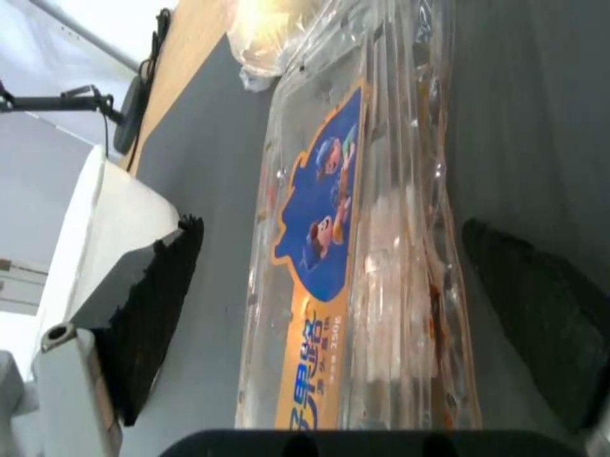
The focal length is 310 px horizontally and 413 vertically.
- viewer distance to the spot at pixel (193, 129): 381 mm
- the spot at pixel (512, 162) observed depth: 114 mm
- the spot at pixel (467, 51) depth estimate: 137 mm
- the spot at pixel (244, 59) vs the spot at pixel (511, 145) farther: the spot at pixel (244, 59)
- depth to the spot at pixel (221, 230): 264 mm
- the spot at pixel (483, 183) depth value: 120 mm
